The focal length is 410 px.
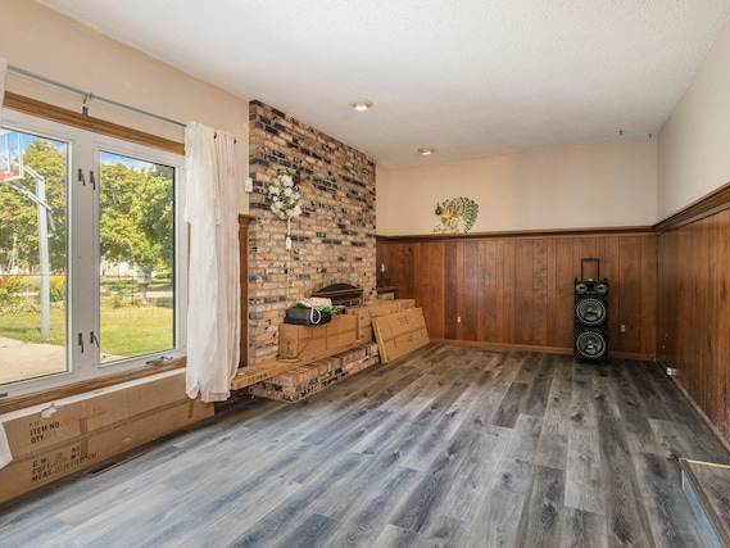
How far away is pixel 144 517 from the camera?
6.84 feet

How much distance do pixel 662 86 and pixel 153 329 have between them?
495 centimetres

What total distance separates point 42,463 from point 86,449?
9.5 inches

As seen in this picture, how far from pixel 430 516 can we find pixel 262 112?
3731mm

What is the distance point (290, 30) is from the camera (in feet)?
9.29

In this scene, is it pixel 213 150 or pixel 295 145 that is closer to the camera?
pixel 213 150

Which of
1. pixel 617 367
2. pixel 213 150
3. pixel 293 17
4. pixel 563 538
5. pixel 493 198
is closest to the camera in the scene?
pixel 563 538

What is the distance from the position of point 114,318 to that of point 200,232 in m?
0.89

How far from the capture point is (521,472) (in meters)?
2.55

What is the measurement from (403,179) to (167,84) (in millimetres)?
4405

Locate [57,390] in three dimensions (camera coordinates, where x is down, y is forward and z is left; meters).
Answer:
(0.74, 2.58, 1.95)

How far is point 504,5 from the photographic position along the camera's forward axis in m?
2.59

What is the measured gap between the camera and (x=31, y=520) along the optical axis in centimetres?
207

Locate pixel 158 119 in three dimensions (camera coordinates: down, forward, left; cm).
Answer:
(-120, 320, 161)

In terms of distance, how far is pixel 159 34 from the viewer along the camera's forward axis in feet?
9.34

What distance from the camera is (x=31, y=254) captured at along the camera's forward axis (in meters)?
2.53

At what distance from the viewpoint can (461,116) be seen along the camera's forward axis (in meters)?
4.53

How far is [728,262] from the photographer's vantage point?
2840mm

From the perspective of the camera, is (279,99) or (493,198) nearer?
(279,99)

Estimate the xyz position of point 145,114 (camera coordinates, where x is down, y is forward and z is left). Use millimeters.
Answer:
(-1198, 3089, 1653)

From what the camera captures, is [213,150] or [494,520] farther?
[213,150]

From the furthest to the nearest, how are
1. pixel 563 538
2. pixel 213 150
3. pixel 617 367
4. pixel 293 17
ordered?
1. pixel 617 367
2. pixel 213 150
3. pixel 293 17
4. pixel 563 538

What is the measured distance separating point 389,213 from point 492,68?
153 inches
